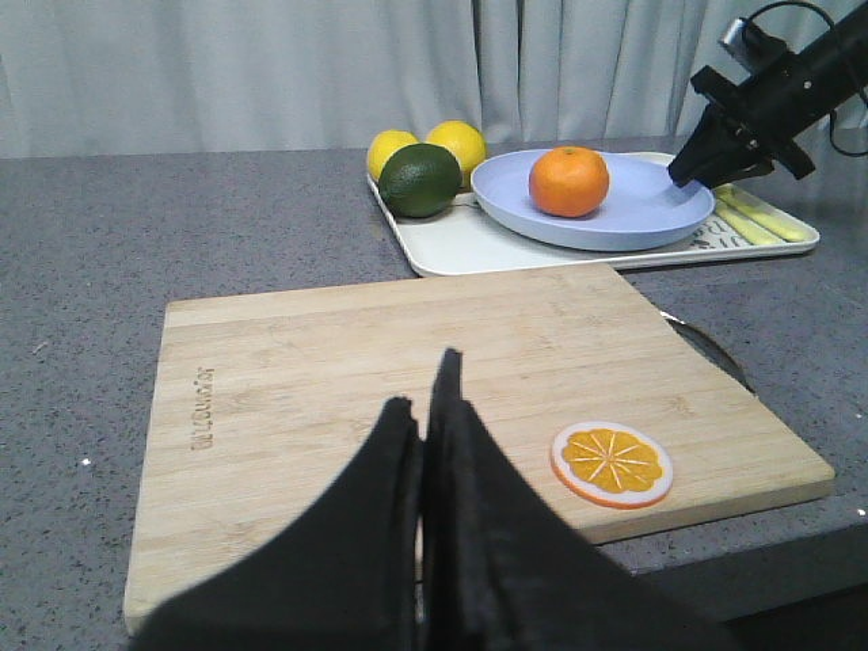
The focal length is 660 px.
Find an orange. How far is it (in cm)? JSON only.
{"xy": [567, 182], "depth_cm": 59.4}
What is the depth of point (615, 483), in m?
0.313
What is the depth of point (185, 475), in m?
0.312
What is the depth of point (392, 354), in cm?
40.7
